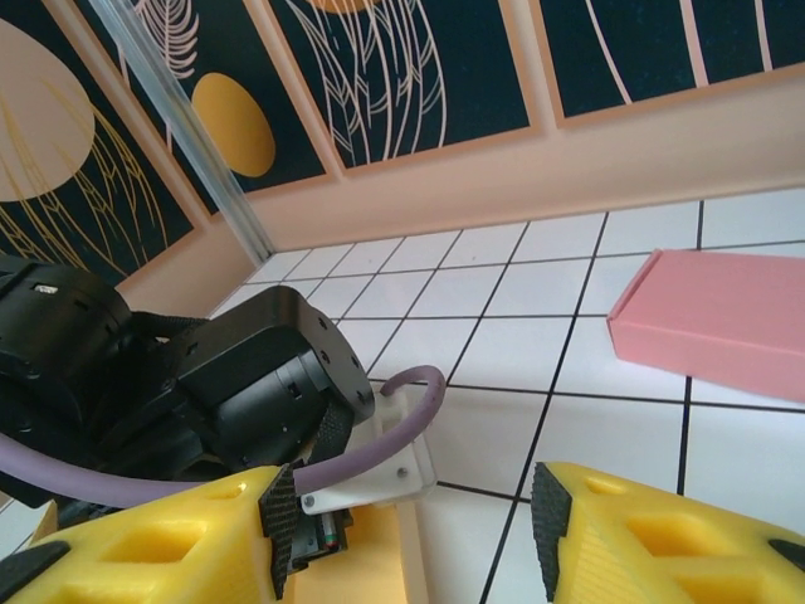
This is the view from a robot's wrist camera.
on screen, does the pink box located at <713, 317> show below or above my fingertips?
above
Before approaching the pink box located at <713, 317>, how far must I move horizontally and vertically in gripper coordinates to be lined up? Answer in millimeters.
right by 220, down by 92
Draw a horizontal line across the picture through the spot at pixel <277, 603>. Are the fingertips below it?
no
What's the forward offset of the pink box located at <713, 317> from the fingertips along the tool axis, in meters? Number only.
0.25
